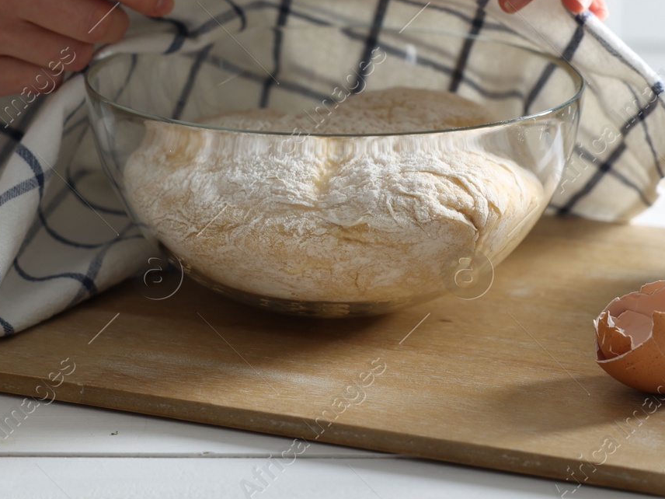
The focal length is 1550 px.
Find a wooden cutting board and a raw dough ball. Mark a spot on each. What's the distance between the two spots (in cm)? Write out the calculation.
Wooden cutting board: pixel (403, 361), depth ≈ 67.5 cm
Raw dough ball: pixel (334, 197), depth ≈ 65.3 cm
Offset across the image ≈ 7.9 cm
Depth offset = 67.5 - 65.3 = 2.2 cm
Total distance = sqrt(offset across the image^2 + depth offset^2) = sqrt(7.9^2 + 2.2^2) = 8.2 cm
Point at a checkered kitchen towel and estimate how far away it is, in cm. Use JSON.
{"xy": [61, 193], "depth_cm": 79.5}
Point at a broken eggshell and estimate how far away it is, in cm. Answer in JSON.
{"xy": [660, 336], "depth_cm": 62.6}
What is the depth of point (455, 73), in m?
0.827
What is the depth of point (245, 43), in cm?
81.8
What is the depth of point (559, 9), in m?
0.746
